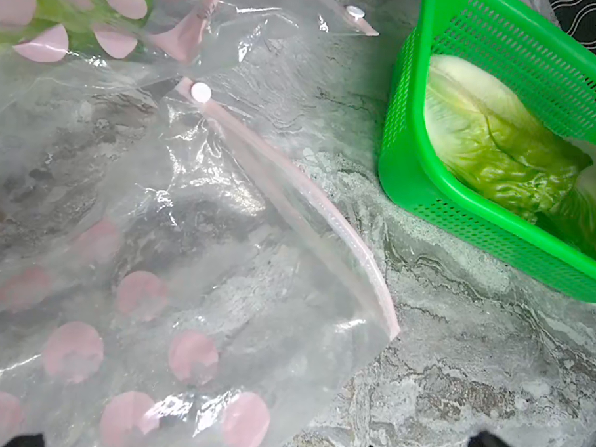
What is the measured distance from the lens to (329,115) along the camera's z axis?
17.63 inches

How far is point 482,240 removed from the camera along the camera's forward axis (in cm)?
44.9

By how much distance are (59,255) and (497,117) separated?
41.2 centimetres

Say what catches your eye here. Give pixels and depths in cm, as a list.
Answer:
- green basket [401, 168]: 40.9 cm

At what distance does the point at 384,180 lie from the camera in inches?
17.29

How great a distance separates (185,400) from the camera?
0.210 m

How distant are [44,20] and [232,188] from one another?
187 mm

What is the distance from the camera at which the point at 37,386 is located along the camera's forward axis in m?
0.187

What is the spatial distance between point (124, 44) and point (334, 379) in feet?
0.904

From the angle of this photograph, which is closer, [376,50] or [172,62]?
[172,62]

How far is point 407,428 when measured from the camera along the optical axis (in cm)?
38.2

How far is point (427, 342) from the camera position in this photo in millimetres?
420

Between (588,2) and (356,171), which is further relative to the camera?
(588,2)

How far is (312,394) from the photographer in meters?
0.351

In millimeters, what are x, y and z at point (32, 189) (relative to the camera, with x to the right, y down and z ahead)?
(-186, -23, 293)

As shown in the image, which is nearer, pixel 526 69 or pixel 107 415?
pixel 107 415

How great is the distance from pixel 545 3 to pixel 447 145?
48.7cm

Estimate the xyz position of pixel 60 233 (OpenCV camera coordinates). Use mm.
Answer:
(-166, 6, 293)
